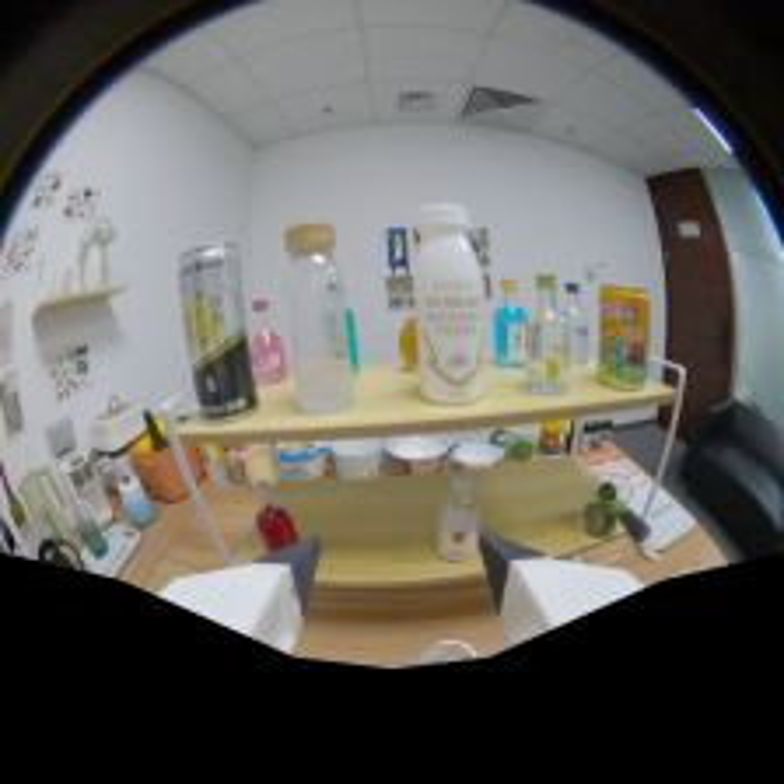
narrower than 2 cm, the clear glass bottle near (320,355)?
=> No.
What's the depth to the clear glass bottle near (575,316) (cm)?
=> About 30.2 cm.
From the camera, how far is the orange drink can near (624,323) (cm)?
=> About 20.1 cm.
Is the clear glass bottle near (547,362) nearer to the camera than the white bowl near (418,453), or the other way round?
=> The clear glass bottle.
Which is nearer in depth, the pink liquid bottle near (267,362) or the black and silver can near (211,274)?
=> The black and silver can.
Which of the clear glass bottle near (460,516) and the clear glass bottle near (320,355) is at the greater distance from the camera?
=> The clear glass bottle near (460,516).
